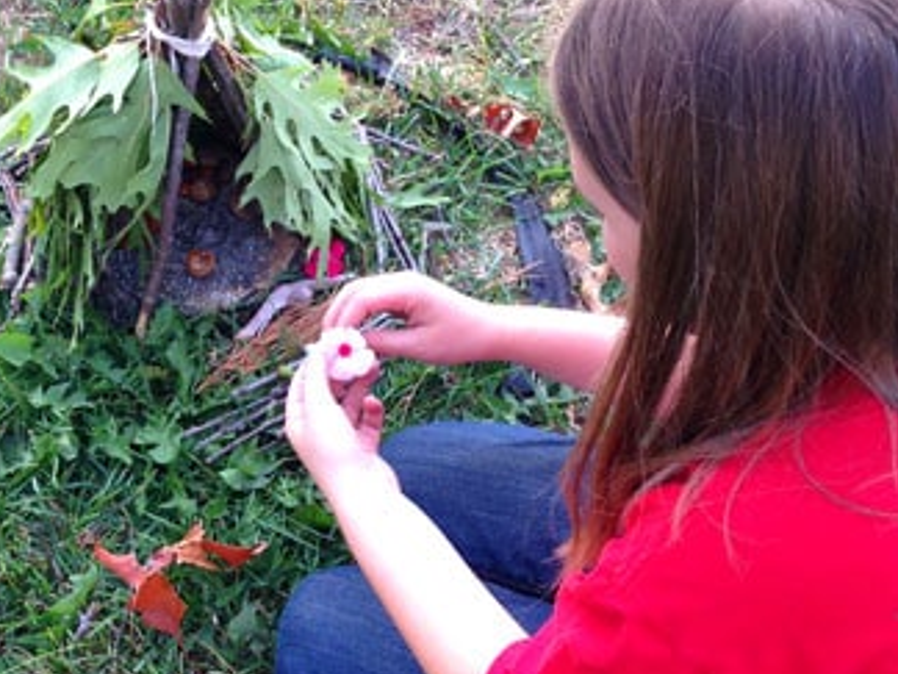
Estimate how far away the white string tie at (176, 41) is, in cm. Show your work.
Opposite edges: (144, 31), (215, 41)
Actual span ≈ 9.8 cm
Span in the image = √((215 - 144)² + (41 - 31)²) = 72 px
Focal length ≈ 1270 px
Distance = focal length × actual span / span in the image = 1270 × 9.8 / 72 = 172.9 cm
